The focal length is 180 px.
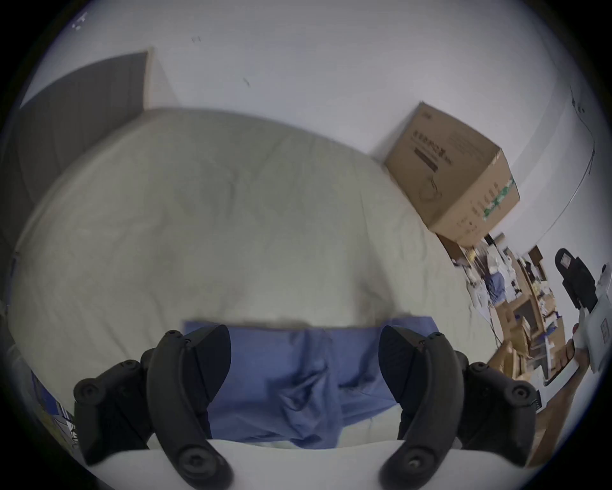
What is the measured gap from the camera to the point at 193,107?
0.648 metres

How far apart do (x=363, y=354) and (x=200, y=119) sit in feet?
3.081

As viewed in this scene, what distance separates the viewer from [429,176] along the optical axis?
2.296 ft

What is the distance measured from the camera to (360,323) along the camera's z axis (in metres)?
0.288

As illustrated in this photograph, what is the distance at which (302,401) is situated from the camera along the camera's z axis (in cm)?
17.2

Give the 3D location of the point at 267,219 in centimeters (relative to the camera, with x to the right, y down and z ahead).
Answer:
(-7.8, -5.1, 35.2)

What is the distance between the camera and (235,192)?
36.4 cm

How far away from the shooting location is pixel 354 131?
0.890 metres

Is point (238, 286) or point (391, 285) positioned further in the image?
point (391, 285)

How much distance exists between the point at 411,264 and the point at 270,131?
72.4 cm

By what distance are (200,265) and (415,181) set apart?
97.0 cm

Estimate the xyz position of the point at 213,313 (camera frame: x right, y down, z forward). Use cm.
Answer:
(-12.7, 9.2, 21.4)

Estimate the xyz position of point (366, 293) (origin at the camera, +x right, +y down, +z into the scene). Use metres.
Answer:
(0.117, 0.093, 0.334)

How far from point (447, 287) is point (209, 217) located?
698 mm

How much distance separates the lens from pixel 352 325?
281mm

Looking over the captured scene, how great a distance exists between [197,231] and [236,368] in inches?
8.91

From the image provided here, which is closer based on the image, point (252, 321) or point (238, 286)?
point (252, 321)

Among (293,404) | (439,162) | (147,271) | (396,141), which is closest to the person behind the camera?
(293,404)

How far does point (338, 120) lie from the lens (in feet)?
2.739

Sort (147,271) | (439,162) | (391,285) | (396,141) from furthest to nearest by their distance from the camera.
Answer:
(396,141) → (439,162) → (391,285) → (147,271)

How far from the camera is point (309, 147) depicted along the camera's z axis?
690 millimetres

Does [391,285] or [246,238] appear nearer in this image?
[246,238]

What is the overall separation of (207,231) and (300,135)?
2.284 ft
